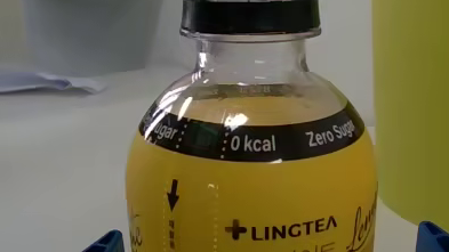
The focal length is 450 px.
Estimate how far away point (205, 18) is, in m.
0.094
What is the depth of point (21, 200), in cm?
40.7
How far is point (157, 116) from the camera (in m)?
0.100
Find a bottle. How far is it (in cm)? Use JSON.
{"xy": [253, 205], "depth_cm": 8.6}
